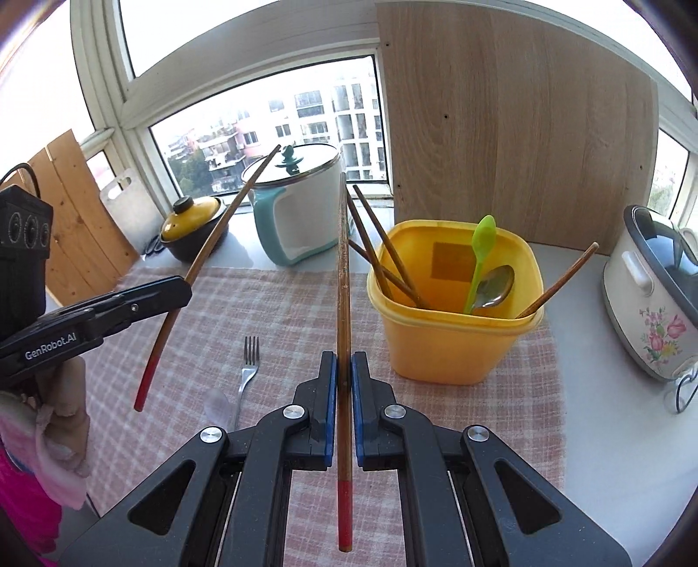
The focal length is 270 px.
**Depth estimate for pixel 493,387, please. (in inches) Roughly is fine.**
10 in

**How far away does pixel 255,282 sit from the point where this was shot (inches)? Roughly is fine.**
17 in

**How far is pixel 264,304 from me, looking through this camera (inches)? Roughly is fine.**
16 in

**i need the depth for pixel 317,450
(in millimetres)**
66 mm

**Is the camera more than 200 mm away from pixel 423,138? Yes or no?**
yes

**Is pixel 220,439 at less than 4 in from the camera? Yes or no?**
yes

